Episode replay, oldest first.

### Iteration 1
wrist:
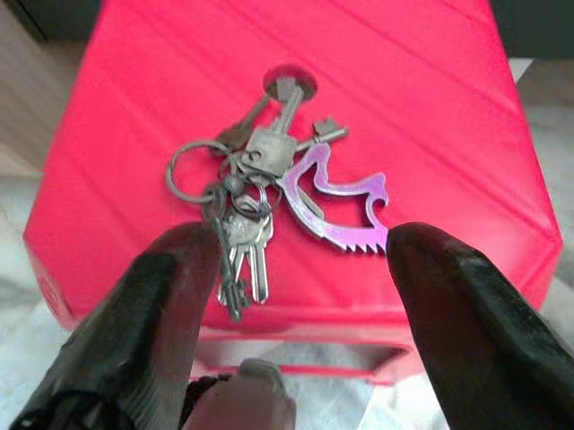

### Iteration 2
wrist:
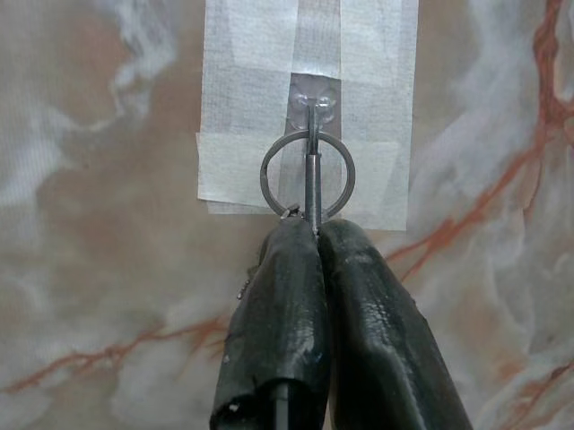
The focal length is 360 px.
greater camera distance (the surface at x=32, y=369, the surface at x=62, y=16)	the surface at x=32, y=369
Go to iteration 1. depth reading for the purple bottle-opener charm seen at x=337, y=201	16.2 centimeters
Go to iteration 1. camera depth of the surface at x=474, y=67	19.3 centimeters
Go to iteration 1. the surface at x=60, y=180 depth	17.7 centimeters
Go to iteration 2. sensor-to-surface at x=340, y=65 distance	14.3 centimeters
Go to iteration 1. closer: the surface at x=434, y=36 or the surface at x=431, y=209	the surface at x=431, y=209
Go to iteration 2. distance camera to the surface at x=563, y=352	23.7 centimeters
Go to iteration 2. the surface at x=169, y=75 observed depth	13.2 centimeters
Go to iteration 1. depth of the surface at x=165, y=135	18.3 centimeters
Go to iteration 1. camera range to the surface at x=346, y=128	17.4 centimeters
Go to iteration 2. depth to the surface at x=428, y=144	16.3 centimeters
